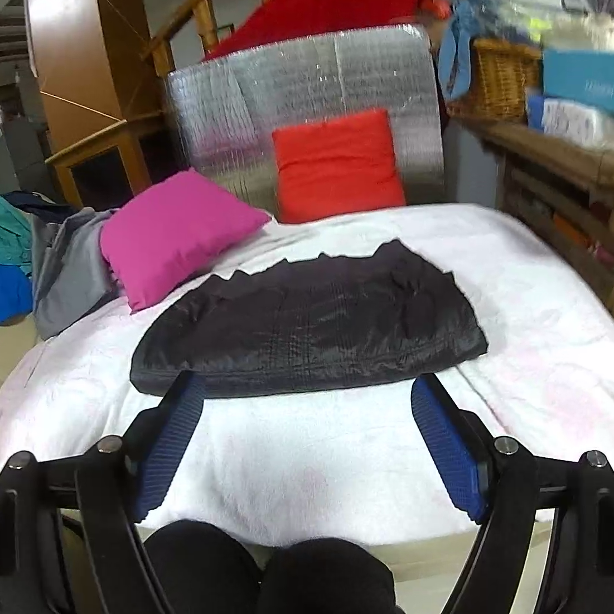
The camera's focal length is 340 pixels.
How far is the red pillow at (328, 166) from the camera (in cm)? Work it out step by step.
Actual size ≈ 39.2 cm
Edges: (278, 175), (394, 156)
Apparent size = √((394 − 278)² + (175 − 156)²) = 118 px
Depth = focal length × actual size / apparent size = 340 × 39.2 / 118 = 112.9 cm
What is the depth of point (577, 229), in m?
0.81
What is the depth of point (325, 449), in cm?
37.6
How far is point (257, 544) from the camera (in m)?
0.31
